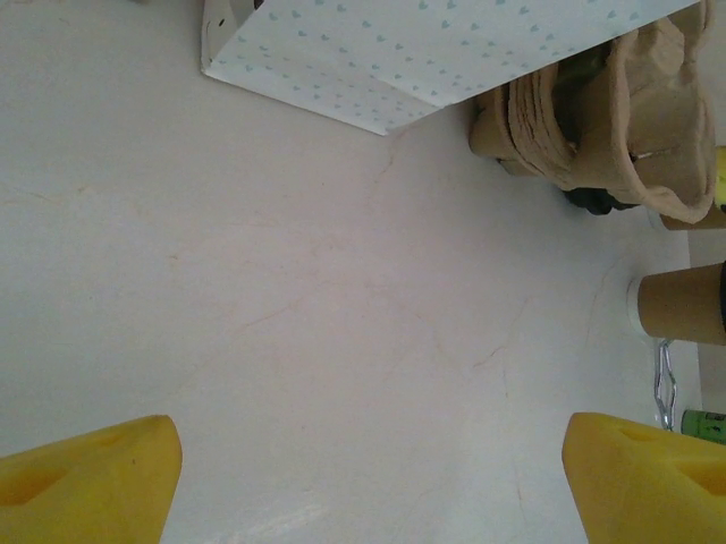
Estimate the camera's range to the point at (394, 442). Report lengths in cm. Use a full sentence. Measured from the camera, the point at (394, 442) is 25.8 cm away.
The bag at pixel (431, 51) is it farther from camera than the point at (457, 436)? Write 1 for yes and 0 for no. 0
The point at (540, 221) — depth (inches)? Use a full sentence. In camera coordinates, the point at (540, 221) has a depth of 14.8 in.
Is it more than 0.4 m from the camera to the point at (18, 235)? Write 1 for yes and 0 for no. 0
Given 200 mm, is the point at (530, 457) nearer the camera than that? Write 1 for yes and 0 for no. 0
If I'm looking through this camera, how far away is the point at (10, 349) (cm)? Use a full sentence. The estimated depth of the point at (10, 349) from the camera is 15.4 cm.
